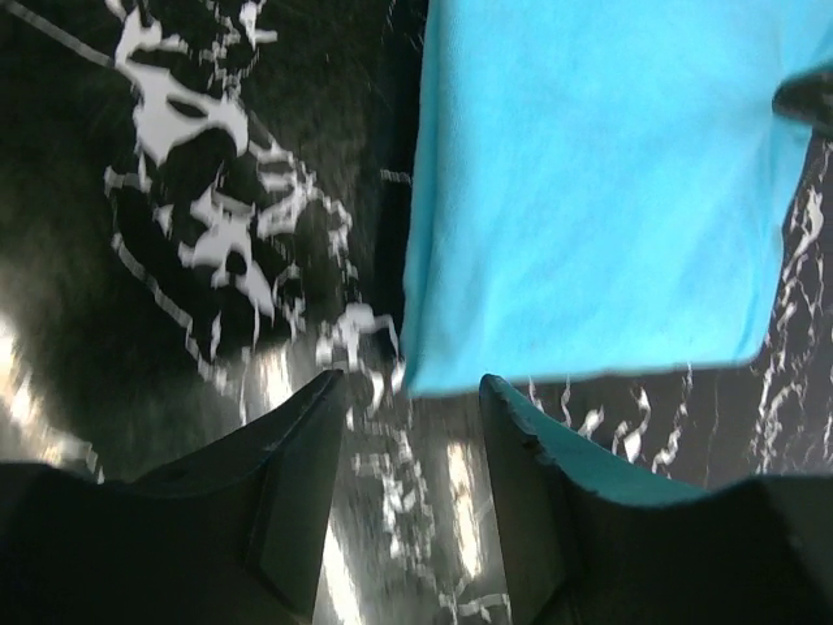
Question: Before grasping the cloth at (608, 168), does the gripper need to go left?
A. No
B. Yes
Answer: A

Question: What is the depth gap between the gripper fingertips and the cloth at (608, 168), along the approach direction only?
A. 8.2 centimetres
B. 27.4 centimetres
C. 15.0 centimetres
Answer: A

